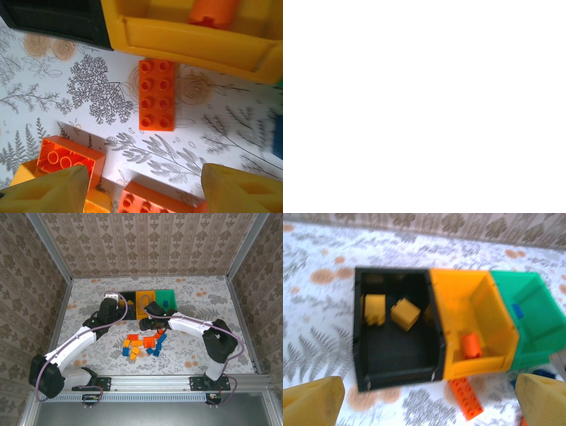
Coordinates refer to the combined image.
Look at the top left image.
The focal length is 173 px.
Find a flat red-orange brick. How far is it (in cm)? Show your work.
Pixel: (157, 94)
Opposite edges: (139, 94), (174, 94)
Span in pixels = 174 - 139 = 35 px
True span ~ 3.2 cm
Depth = focal length * true span / span in pixels = 173 * 3.2 / 35 = 15.8 cm
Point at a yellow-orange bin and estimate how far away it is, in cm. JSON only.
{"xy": [190, 44], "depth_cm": 11.4}
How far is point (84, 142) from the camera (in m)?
0.185
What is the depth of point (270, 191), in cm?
6.4
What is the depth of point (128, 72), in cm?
17.0
